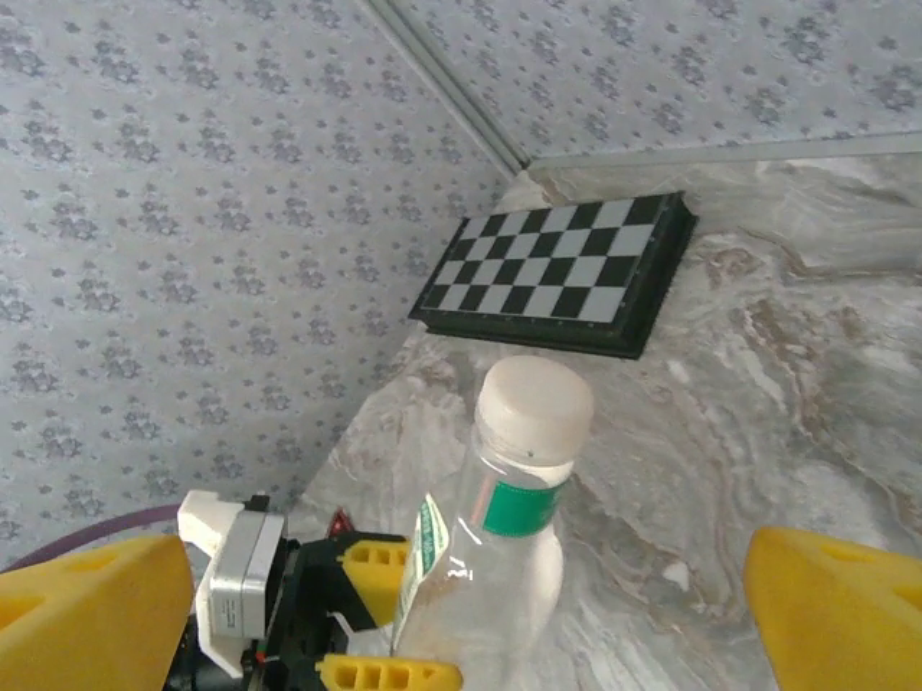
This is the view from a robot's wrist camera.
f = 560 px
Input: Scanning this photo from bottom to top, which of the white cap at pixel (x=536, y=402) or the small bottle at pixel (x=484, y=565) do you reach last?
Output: the white cap
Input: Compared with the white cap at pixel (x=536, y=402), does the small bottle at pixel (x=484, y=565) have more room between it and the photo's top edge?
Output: yes
